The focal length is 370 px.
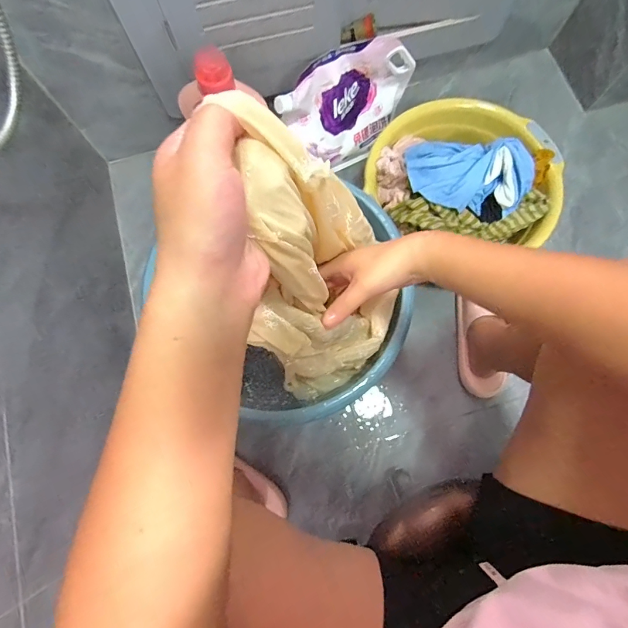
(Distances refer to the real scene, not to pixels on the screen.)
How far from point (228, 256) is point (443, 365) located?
684 mm

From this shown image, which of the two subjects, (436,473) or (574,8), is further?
(574,8)

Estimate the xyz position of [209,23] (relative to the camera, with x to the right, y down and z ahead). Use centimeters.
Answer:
(-18.3, -50.8, 64.9)

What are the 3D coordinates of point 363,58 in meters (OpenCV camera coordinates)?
(0.091, -0.468, 0.678)

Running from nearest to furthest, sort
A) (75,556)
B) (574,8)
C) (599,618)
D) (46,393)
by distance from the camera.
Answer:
(75,556) < (599,618) < (46,393) < (574,8)

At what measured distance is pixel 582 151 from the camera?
871 mm

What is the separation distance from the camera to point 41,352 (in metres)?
0.48

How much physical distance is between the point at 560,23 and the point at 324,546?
1166 millimetres

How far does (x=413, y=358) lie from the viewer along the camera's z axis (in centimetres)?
78.0

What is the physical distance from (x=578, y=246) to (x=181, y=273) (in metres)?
0.98

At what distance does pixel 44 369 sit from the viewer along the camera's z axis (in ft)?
1.55

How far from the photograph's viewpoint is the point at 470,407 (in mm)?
753

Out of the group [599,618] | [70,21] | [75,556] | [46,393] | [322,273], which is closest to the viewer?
[75,556]

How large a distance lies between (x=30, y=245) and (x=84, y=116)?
395mm

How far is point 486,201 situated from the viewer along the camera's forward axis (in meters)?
0.69

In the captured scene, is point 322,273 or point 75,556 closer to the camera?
point 75,556

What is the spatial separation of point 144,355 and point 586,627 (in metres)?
0.29

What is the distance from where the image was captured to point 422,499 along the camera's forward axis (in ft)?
1.74

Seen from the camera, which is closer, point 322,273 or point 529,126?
point 322,273

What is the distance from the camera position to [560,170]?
0.72 metres

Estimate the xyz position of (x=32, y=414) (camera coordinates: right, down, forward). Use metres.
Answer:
(-0.332, 0.118, 0.436)

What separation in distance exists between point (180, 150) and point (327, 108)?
0.67 m

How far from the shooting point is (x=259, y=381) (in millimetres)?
651
